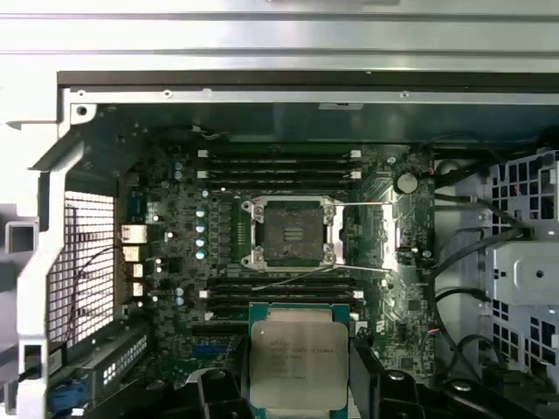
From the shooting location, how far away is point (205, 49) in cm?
20.0

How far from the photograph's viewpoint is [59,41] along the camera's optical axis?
0.655 feet

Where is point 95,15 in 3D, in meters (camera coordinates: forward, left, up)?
(0.200, 0.107, 0.117)

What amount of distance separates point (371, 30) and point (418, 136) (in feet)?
0.480

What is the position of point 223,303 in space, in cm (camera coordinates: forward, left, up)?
(34.2, 5.5, -8.8)

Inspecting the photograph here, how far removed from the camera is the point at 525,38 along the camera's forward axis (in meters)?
0.201

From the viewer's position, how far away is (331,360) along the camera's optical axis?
5.90 inches

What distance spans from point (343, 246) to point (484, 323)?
0.175m

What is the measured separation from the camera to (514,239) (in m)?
0.278

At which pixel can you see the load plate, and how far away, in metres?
(389, 230), 0.300 metres

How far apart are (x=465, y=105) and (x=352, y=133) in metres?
0.123

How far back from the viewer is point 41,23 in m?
0.200

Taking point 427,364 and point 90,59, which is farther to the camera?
point 427,364

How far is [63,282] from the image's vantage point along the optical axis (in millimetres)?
229

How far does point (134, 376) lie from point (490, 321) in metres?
0.354

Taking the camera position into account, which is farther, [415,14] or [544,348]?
[544,348]

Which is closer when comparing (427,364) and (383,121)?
(383,121)

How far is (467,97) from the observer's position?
0.199 metres

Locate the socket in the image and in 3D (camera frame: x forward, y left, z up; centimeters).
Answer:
(291, 233), at (34.7, -1.3, -1.9)
